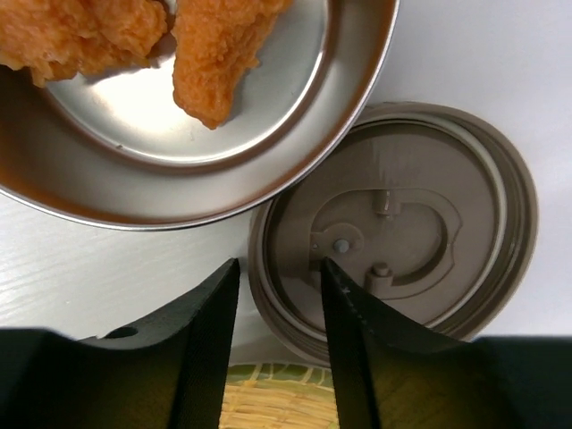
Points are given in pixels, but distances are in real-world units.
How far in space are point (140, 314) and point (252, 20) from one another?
0.126 m

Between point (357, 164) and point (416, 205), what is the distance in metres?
0.033

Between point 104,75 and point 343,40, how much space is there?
0.078 metres

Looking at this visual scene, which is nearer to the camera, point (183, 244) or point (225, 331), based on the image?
point (225, 331)

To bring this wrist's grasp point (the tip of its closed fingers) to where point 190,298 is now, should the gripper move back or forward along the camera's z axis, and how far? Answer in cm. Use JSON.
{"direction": "back", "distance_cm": 4.9}

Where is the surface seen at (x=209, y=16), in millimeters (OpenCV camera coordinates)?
(-19, -51, 89)

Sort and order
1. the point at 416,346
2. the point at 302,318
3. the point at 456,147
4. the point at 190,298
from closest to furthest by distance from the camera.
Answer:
the point at 416,346, the point at 190,298, the point at 456,147, the point at 302,318

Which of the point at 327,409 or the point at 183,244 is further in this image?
the point at 327,409

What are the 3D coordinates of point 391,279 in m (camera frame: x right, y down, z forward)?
(0.047, 0.027, 0.155)

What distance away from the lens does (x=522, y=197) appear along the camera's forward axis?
0.461 feet

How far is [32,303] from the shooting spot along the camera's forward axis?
146mm

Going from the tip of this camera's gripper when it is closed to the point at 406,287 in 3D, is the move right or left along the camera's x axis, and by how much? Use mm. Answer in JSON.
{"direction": "right", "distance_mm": 58}

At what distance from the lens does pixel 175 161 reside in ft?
0.415

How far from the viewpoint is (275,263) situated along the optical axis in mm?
144

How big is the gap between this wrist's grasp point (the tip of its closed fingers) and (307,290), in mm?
17

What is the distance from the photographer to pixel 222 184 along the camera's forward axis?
4.29 inches

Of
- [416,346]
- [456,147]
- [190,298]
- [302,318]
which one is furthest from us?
[302,318]

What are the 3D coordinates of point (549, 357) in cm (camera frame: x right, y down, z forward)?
(2.5, 1.3, 3.3)

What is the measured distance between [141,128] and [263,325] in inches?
3.94

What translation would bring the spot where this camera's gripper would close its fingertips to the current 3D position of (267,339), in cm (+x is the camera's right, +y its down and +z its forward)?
(-0.5, 3.7, 1.6)

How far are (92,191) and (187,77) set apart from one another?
0.134 ft

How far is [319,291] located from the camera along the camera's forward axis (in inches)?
6.00

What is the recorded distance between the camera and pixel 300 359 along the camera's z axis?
157 mm

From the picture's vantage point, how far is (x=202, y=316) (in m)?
0.087

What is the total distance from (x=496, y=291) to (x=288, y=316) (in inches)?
3.71

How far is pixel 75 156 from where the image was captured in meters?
0.105
